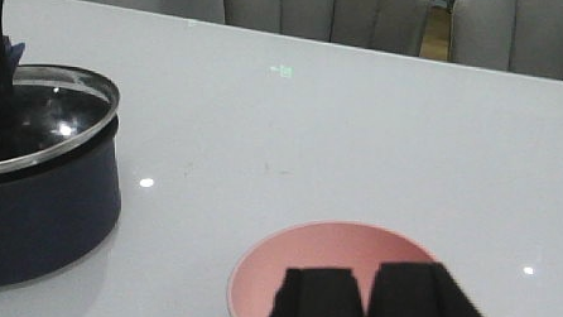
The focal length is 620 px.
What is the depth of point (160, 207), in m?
0.536
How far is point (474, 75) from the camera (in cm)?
87.2
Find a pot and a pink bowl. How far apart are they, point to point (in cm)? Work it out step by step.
Pot: pixel (35, 201), depth: about 41.8 cm
Pink bowl: pixel (359, 246), depth: about 43.6 cm
Offset across the image: about 22.0 cm
Depth offset = 43.6 - 41.8 = 1.8 cm
Straight-line distance = sqrt(offset across the image^2 + depth offset^2) = sqrt(22.0^2 + 1.8^2) = 22.1 cm
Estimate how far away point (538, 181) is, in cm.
61.9
